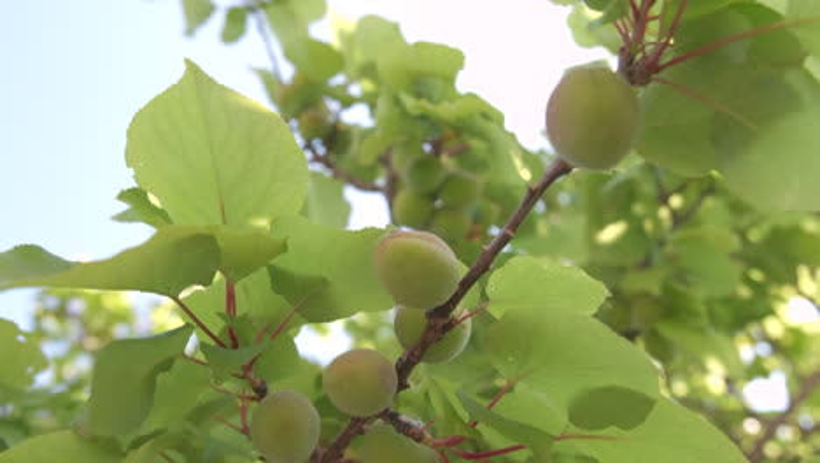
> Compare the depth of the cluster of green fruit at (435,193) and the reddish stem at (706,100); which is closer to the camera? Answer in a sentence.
That's the reddish stem.
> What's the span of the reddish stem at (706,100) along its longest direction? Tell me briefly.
around 1.5 in
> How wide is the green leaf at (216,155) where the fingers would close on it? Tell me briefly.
Around 2.6 in, I'd say.
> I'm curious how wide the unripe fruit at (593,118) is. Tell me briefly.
1.3 in
